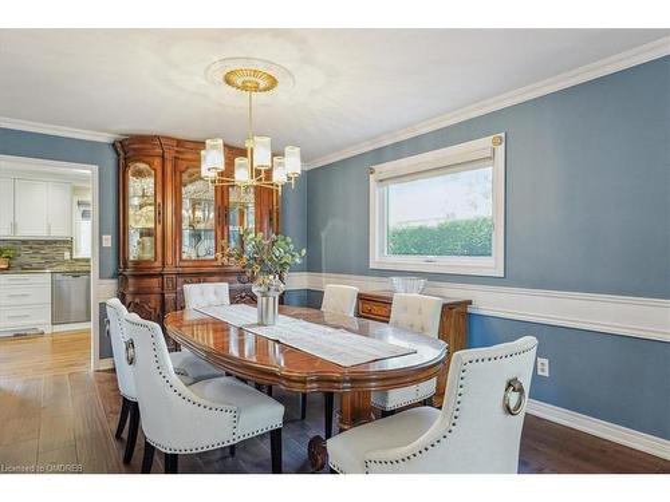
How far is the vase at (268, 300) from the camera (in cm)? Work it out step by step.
Endpoints: (268, 275), (268, 326)
Actual span ≈ 30.5 cm
Span in the image = 326 − 275 = 51 px
Focal length ≈ 420 px
Depth = focal length × actual span / span in the image = 420 × 30.5 / 51 = 251.2 cm
